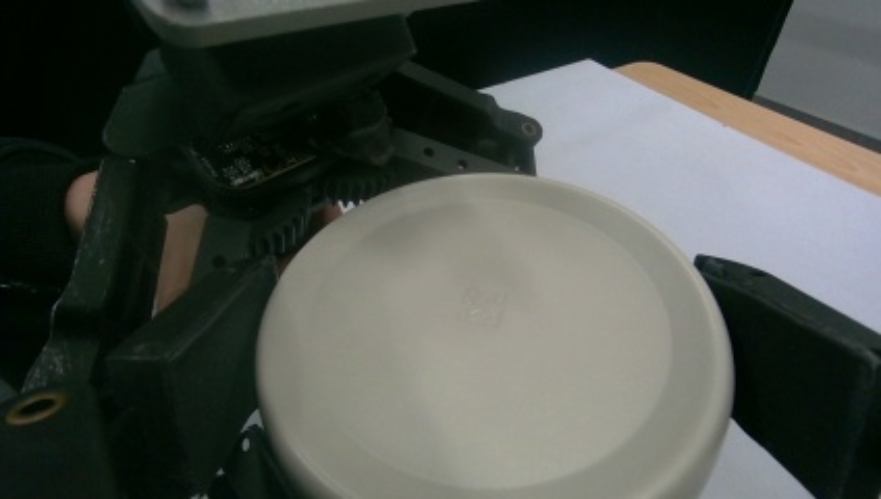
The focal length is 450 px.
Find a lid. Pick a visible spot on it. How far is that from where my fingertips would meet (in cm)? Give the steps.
Where the fingertips would meet: at (475, 275), depth ≈ 11.2 cm
Lid: at (493, 352), depth ≈ 7.0 cm
Ahead = object depth - fingertip depth = 7.0 - 11.2 = -4.2 cm
Right of the fingertips ≈ -0.1 cm
Down from the fingertips ≈ 0.9 cm
Straight-line distance = √(ahead² + right² + down²) = √((-4.2)² + (-0.1)² + 0.9²) = 4.3 cm
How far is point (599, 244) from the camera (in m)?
0.09
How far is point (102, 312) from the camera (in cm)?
8.4
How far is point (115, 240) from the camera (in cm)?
8.9
